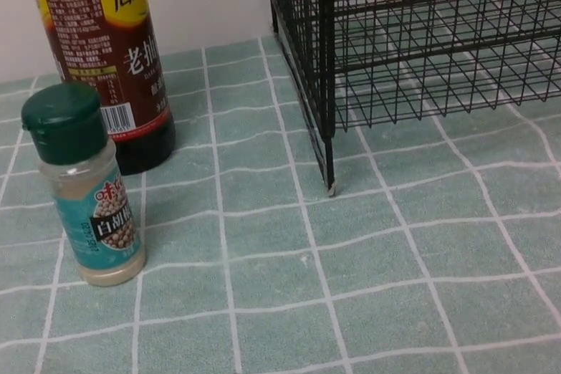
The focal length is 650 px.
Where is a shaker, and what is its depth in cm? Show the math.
Location: (90, 193)
Opposite edges: (51, 86), (119, 283)
Size in the image = √((119 − 51)² + (283 − 86)²) = 208 px
Physical size ≈ 10.6 cm
Distance = focal length × physical size ÷ size in the image = 650 × 10.6 ÷ 208 = 33.1 cm
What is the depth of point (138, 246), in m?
0.348
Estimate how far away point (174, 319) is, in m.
0.323
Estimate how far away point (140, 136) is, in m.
0.409
